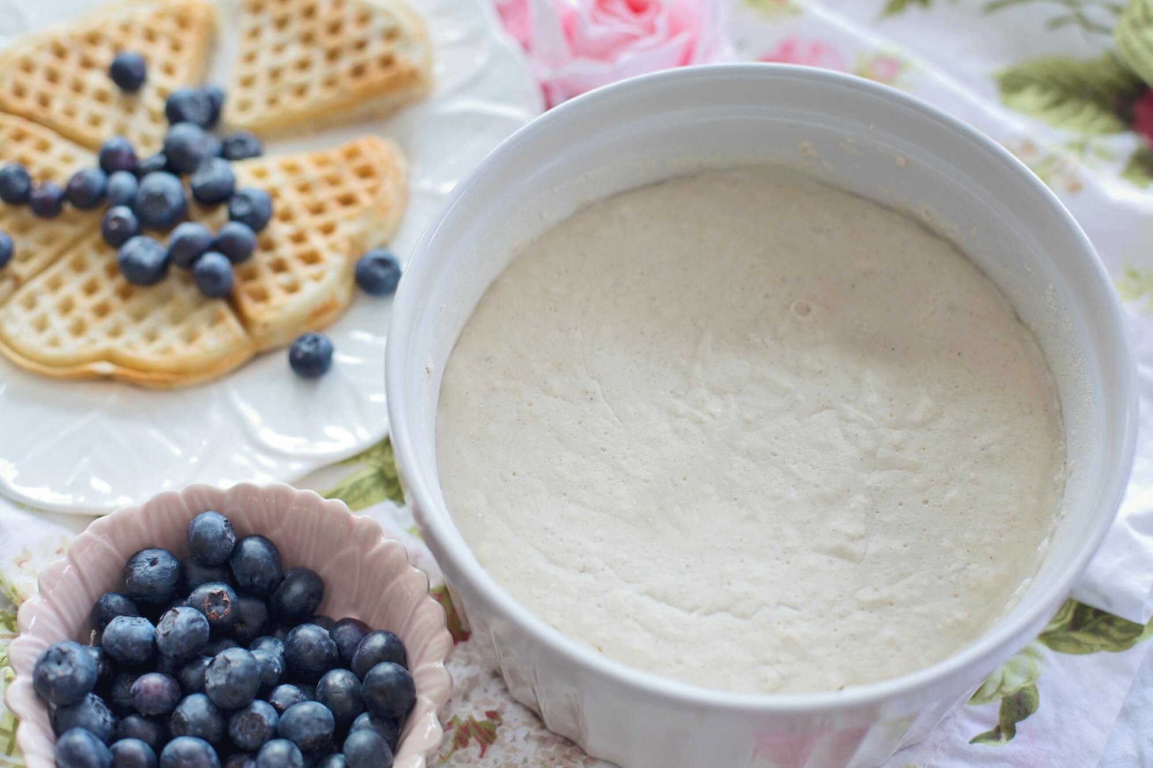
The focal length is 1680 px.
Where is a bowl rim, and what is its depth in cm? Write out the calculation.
Pixel: (685, 691)
Edges: (391, 403), (1134, 443)
Size in the image = √((1134 - 391)² + (443 - 403)²) = 744 px
Actual size ≈ 20.5 cm
Depth = focal length · actual size / size in the image = 1680 · 20.5 / 744 = 46.3 cm
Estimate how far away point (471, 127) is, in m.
0.64
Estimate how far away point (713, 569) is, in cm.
49.2
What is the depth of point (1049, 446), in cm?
51.4
